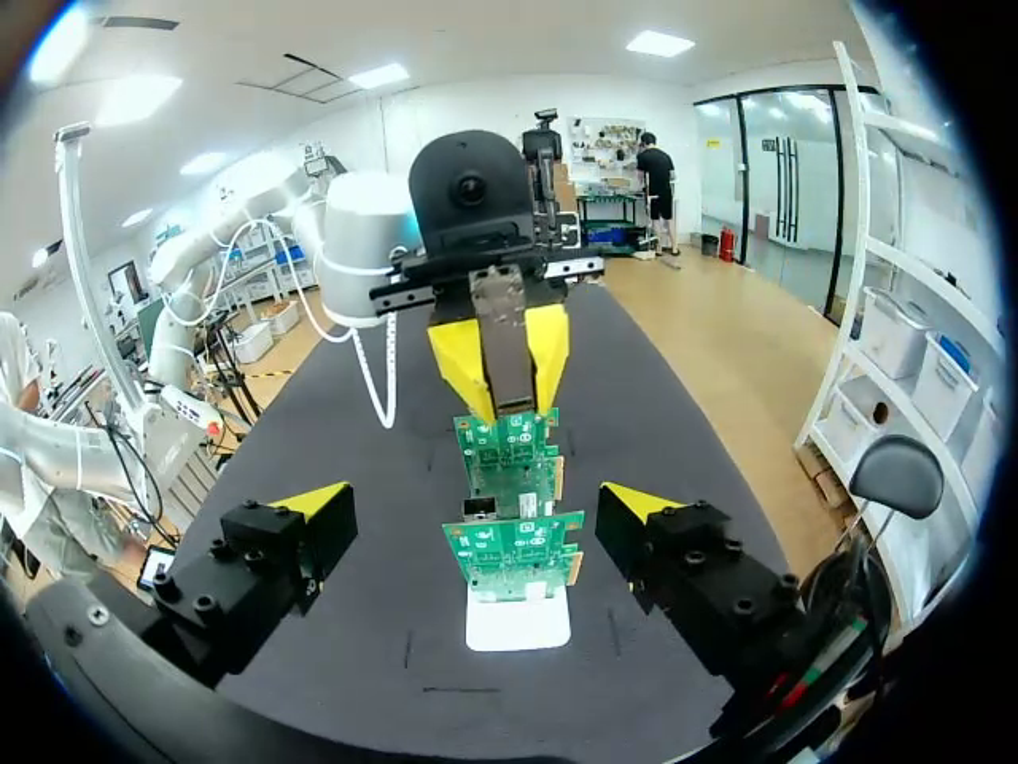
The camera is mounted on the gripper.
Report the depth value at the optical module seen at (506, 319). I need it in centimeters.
9.6 cm
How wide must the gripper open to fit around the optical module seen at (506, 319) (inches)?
0.6 in
